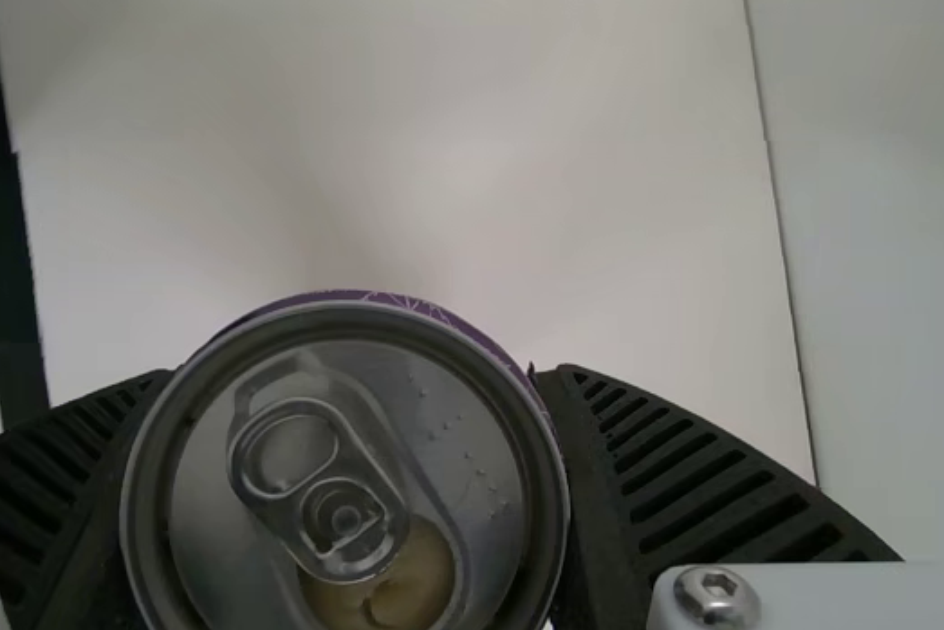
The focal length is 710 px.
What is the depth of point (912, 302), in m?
0.243
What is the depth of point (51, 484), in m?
0.088
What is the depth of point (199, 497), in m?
0.087
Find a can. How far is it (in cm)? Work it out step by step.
Position in the image: (345, 491)
Edges: (121, 517), (567, 517)
Span in the image = 567 - 121 = 446 px
Physical span ≈ 5.3 cm
Distance from the camera = focal length × physical span / span in the image = 710 × 5.3 / 446 = 8.4 cm
